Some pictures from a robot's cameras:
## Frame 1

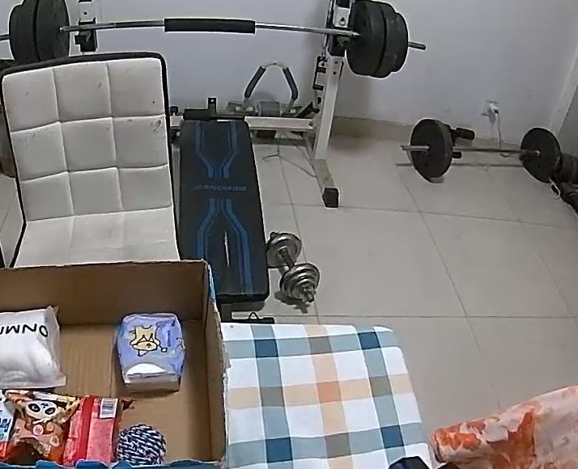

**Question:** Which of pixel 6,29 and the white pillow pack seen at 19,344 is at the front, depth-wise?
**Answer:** white pillow pack seen at 19,344

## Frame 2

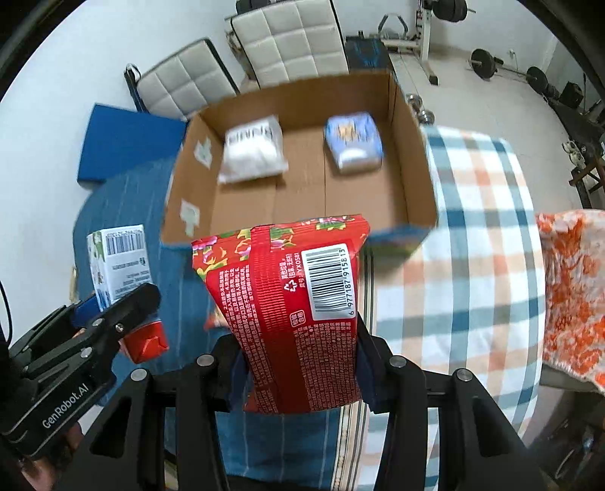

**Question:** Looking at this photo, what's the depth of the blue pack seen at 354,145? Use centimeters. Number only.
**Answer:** 32.0

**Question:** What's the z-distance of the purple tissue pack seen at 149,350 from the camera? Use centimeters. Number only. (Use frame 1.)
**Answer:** 57.9

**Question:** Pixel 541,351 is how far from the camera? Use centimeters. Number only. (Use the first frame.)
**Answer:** 177.4

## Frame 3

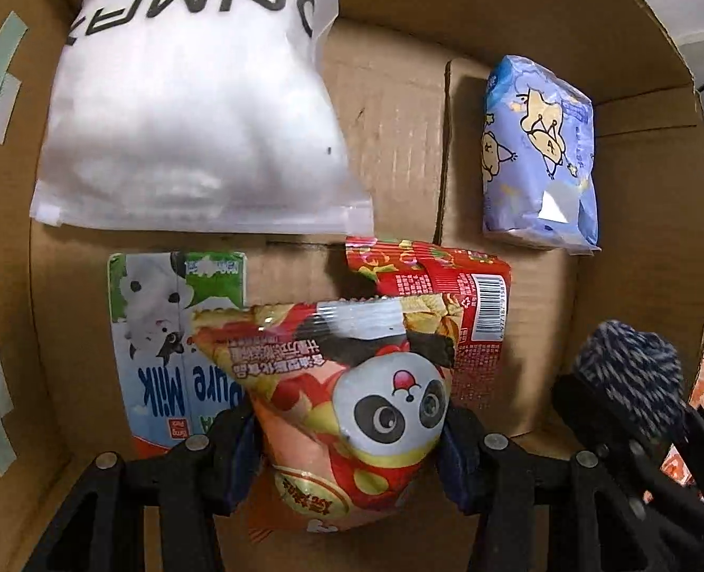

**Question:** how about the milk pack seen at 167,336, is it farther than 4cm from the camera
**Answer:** yes

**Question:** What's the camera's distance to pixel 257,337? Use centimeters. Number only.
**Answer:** 7.5

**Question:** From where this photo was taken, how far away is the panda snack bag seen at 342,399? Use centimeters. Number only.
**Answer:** 7.6

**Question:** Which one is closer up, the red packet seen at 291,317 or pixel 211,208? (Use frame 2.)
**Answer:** red packet seen at 291,317

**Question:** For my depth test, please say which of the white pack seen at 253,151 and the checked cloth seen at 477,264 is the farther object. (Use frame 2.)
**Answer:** white pack

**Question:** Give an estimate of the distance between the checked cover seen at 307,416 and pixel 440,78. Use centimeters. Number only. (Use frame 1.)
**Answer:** 229.8

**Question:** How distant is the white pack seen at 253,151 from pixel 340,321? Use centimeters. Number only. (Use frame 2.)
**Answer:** 32.9

